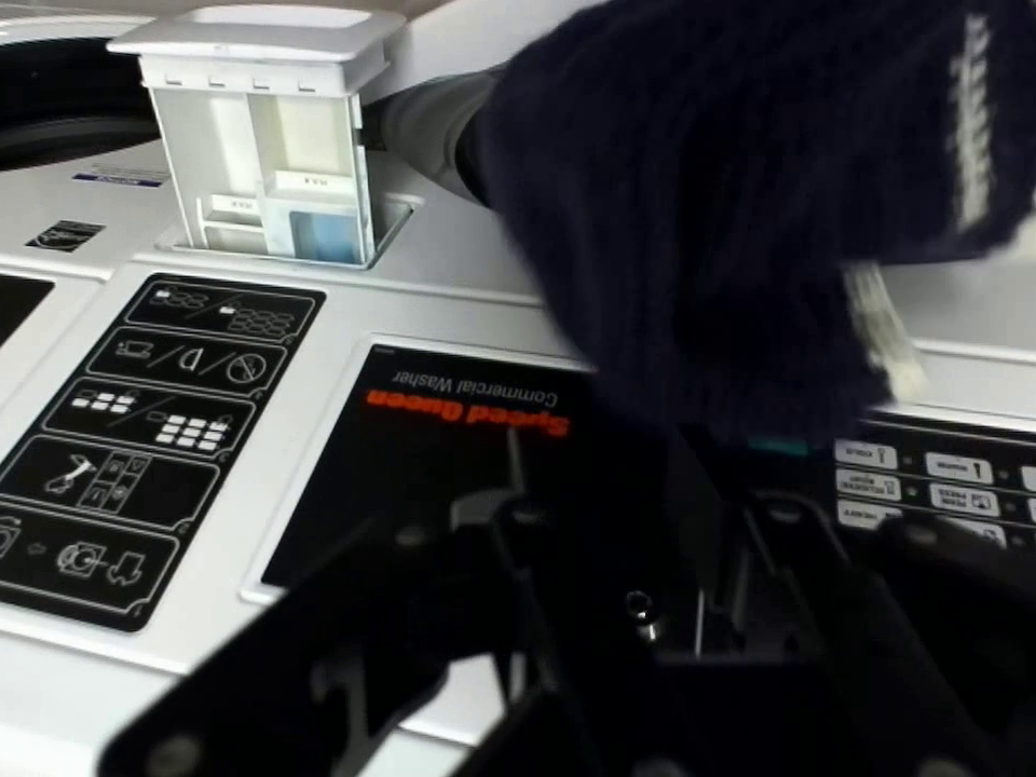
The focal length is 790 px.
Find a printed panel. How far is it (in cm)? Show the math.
Pixel: (132, 448)
Edges: (22, 606), (270, 292)
Apparent span = sqrt((270 - 22)**2 + (606 - 292)**2) = 400 px
Actual span ~ 19.6 cm
Depth = focal length * actual span / apparent span = 790 * 19.6 / 400 = 38.7 cm
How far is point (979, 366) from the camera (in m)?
0.36
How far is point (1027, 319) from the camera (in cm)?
38.0
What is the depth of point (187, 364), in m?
0.40
